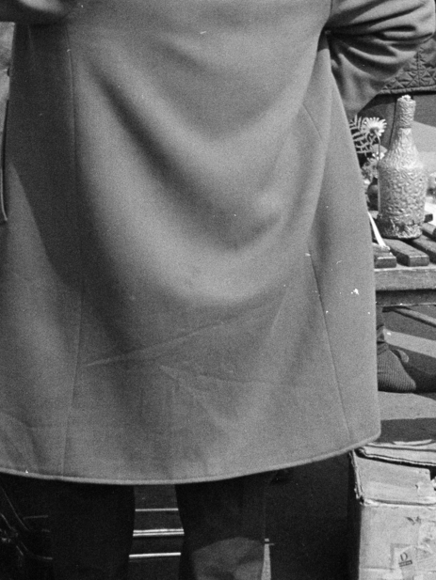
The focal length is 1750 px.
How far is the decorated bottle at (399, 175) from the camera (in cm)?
405.9
